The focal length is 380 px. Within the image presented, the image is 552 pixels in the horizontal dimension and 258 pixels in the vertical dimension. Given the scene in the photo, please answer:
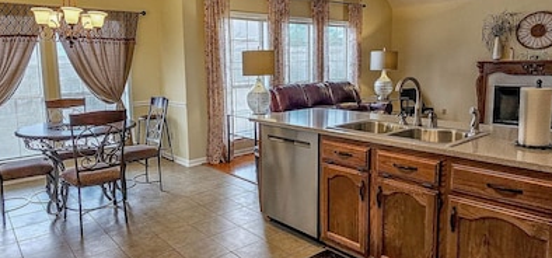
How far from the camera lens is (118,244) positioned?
9.47 ft

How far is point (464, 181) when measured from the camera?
6.81 ft

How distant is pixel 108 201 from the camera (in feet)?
12.4

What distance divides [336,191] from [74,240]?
6.89 feet

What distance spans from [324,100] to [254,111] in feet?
5.02

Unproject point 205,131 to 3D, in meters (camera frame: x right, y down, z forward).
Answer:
(-1.02, 0.02, 5.26)

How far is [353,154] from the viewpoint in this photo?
2.55 meters

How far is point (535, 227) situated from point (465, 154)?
1.36 ft

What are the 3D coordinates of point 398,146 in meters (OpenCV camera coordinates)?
(0.71, 0.10, 2.32)

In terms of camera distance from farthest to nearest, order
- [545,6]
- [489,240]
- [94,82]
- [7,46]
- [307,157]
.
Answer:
[545,6] → [94,82] → [7,46] → [307,157] → [489,240]

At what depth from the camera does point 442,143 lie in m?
2.26

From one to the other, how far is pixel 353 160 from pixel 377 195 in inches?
10.2

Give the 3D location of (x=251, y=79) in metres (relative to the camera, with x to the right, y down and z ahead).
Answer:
(-0.41, -0.80, 5.97)

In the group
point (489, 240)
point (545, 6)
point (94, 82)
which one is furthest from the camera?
point (545, 6)

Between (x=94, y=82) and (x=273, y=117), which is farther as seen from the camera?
(x=94, y=82)

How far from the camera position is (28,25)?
4116mm

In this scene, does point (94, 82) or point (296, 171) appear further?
point (94, 82)

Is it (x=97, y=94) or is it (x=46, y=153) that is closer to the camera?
(x=46, y=153)

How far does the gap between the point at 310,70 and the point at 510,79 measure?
11.3ft

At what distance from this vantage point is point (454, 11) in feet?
24.2

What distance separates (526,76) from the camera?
6.78m

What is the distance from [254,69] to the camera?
466 centimetres

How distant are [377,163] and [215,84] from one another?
326 centimetres
